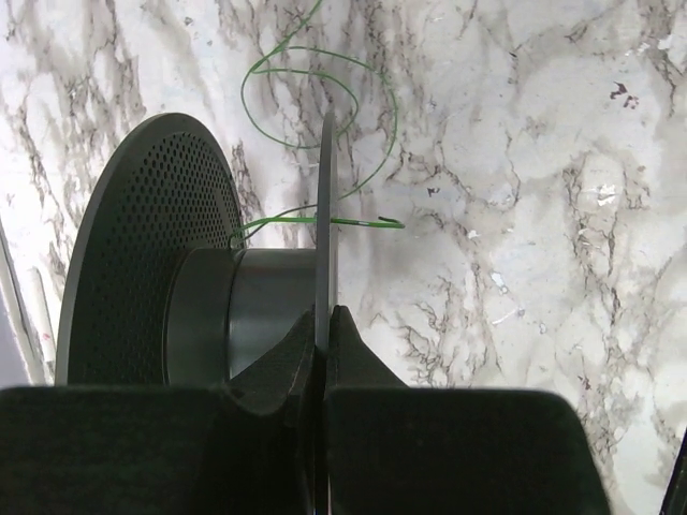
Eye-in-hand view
Query: What distance is point (58, 127) from the camera at? Answer in cm. Leave out the unit.
Result: 41.9
Query: Depth estimate for point (121, 77), please. Answer in cm. Leave out the unit.
Result: 38.0
Query: Of the two, point (147, 382) and point (93, 269), which one is farther back?
Result: point (147, 382)
Query: whether point (370, 76) is farther from the viewer than point (374, 363)
(Y/N)
Result: Y
Query: How far away does point (439, 78) sit from the point where this was shot? Answer in cm. Leave out the unit.
Result: 30.3
Query: How far are point (147, 382) and point (93, 269) from each other? Answer in cm. Leave out the unit.
Result: 4.7
Query: What's the spatial distance between point (374, 363) and point (58, 127)? Answer in cm. Leave out the unit.
Result: 46.9
